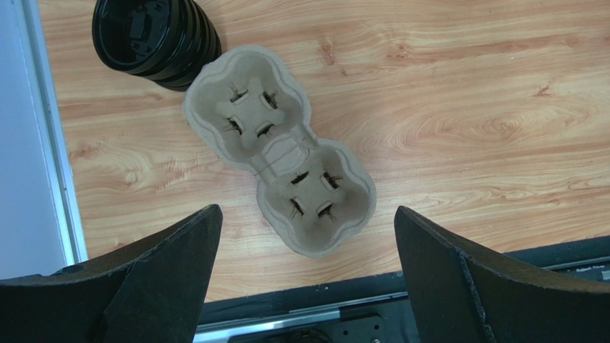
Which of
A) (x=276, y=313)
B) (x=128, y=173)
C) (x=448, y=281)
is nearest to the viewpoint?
(x=448, y=281)

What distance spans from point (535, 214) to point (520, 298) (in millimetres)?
434

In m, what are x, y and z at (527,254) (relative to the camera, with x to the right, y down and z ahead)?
(0.294, 0.109, 0.414)

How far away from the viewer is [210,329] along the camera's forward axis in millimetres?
387

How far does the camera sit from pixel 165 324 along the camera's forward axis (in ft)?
0.30

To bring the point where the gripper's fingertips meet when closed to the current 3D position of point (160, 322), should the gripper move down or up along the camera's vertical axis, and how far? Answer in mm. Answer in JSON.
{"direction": "down", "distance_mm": 25}

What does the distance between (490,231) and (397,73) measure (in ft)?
0.79

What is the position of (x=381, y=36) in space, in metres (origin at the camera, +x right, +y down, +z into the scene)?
(0.088, -0.169, 0.378)

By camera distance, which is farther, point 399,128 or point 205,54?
point 399,128

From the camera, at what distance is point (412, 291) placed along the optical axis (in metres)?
0.12

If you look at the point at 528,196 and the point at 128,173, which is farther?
the point at 528,196

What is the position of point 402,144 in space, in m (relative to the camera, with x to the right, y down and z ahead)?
(0.117, -0.037, 0.389)

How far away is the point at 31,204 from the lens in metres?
0.35

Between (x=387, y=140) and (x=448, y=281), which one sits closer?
(x=448, y=281)

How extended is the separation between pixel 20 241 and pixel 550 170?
640mm

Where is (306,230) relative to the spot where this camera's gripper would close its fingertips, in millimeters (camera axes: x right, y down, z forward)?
(-2, 41, 179)

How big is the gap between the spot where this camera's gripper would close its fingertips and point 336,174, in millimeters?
177

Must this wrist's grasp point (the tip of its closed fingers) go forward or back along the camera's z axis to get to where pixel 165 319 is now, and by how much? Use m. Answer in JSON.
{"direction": "back", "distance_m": 0.057}

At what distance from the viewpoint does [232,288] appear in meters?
0.39

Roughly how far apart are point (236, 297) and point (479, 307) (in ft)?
1.19

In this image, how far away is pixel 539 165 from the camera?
0.40 metres

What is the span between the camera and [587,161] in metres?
0.41

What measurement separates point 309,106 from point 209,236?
190mm

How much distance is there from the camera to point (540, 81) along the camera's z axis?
1.299 feet

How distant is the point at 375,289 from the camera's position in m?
0.40

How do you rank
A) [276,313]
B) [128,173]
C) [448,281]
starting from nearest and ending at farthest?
[448,281]
[128,173]
[276,313]

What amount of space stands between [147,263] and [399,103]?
14.09 inches
